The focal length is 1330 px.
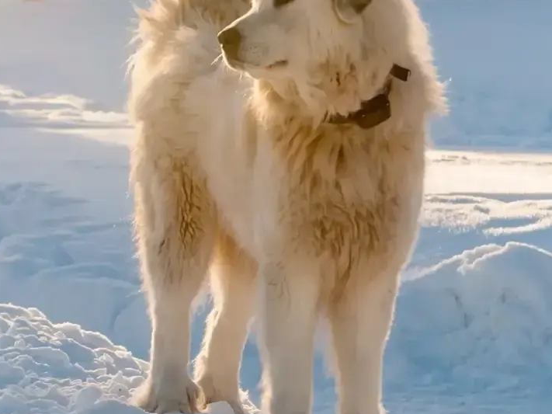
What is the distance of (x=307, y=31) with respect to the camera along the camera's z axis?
417 cm

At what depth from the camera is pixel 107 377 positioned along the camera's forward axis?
212 inches

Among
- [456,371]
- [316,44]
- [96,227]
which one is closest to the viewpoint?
[316,44]

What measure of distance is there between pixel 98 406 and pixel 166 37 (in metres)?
1.52

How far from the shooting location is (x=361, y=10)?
13.8 feet

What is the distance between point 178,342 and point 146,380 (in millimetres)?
202

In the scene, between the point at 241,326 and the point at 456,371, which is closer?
the point at 241,326

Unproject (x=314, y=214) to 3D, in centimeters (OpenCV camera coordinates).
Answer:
(12, 2, 433)

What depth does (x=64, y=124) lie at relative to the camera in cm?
1129

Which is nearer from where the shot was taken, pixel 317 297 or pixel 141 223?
pixel 317 297

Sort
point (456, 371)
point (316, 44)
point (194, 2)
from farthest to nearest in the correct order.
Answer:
point (456, 371)
point (194, 2)
point (316, 44)

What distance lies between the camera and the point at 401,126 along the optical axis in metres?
4.30

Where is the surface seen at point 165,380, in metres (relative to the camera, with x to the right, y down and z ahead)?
(-0.42, 0.67, 5.13)

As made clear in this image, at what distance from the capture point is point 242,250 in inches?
207

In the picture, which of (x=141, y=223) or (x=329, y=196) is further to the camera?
(x=141, y=223)

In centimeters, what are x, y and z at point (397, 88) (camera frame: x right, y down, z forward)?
(39, -38, 428)

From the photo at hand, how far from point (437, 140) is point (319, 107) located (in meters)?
7.36

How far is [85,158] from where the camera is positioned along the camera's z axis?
9.42 m

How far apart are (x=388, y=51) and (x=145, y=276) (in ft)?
5.23

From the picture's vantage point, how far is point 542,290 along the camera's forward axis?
261 inches

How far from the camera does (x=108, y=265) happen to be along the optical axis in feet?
23.2

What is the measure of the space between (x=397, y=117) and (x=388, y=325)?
0.75 m

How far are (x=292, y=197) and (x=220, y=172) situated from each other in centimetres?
57
